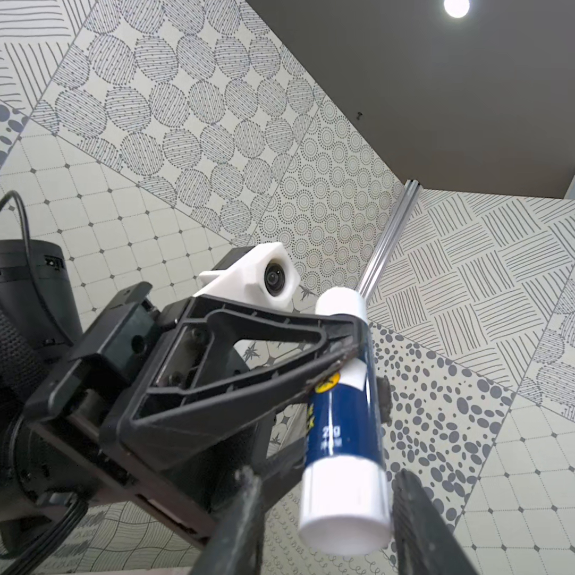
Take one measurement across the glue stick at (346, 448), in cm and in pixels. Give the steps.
Physical size ≈ 2.1 cm
Edge pixels: (307, 448), (381, 448)
Size in pixels = 381 − 307 = 74 px
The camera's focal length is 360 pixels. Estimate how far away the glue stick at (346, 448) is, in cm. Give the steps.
Depth = focal length × physical size / size in pixels = 360 × 2.1 / 74 = 10.2 cm
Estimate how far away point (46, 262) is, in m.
0.183
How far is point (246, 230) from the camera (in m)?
0.687
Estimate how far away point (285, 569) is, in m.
0.757
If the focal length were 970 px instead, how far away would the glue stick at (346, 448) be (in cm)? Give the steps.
Depth = focal length × physical size / size in pixels = 970 × 2.1 / 74 = 27.5 cm
